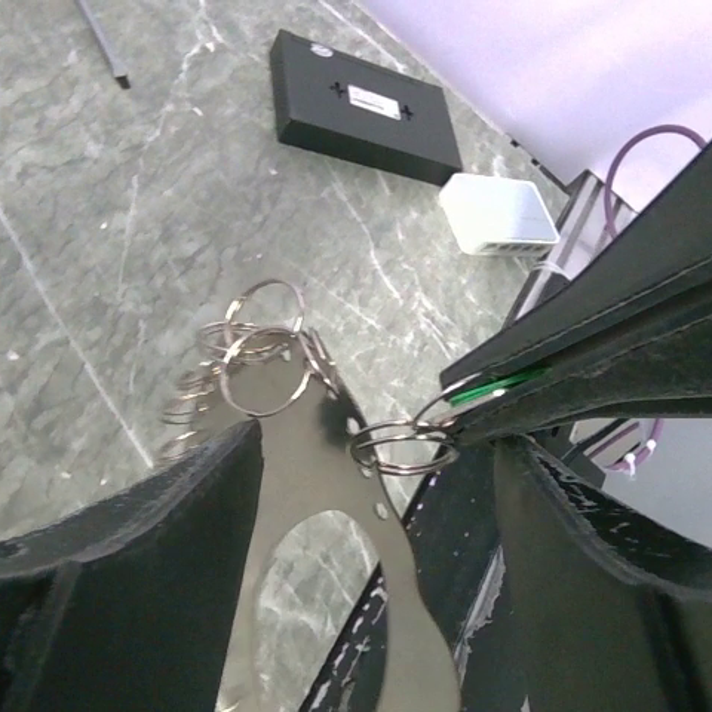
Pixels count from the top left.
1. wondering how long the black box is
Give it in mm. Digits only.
162
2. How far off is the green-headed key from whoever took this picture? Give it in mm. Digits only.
119
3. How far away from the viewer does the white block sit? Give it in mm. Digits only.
554
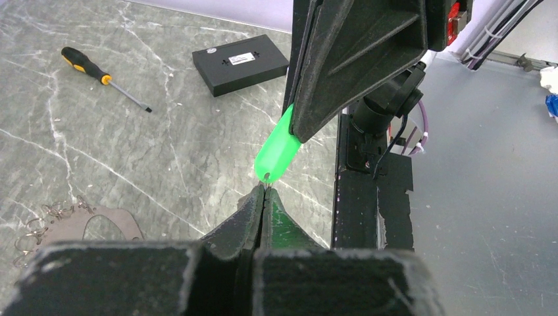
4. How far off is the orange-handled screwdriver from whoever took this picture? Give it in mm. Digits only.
485
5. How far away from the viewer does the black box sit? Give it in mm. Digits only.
529
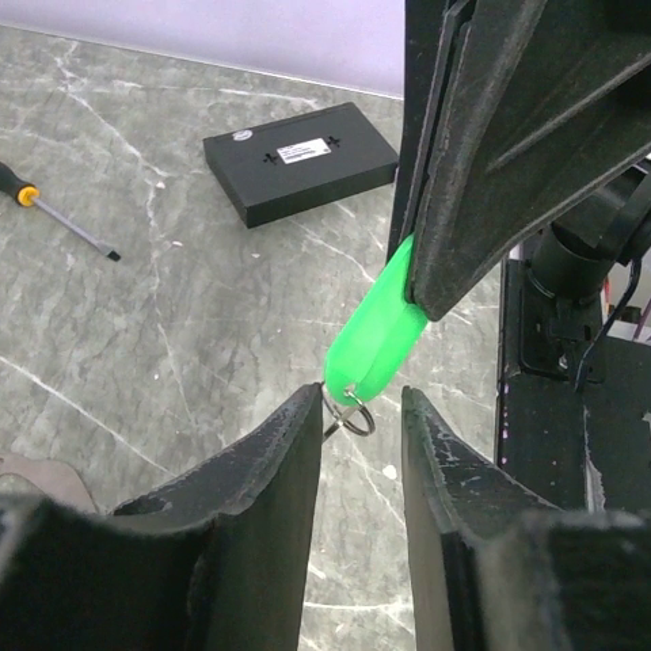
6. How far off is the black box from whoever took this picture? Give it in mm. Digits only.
538
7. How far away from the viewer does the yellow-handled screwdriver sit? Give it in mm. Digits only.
491
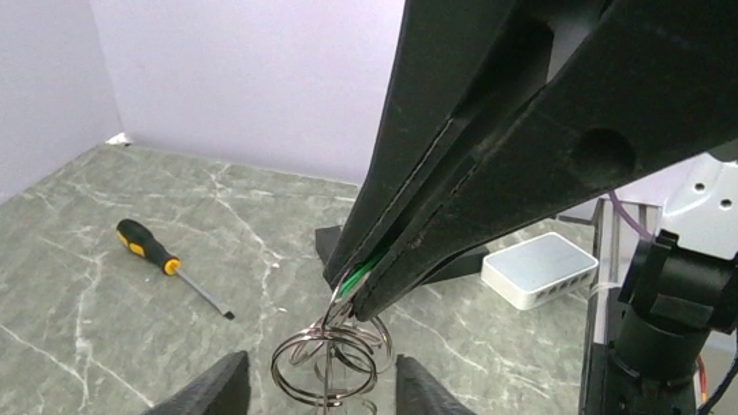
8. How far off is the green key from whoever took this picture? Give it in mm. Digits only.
131
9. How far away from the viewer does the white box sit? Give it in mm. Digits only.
589
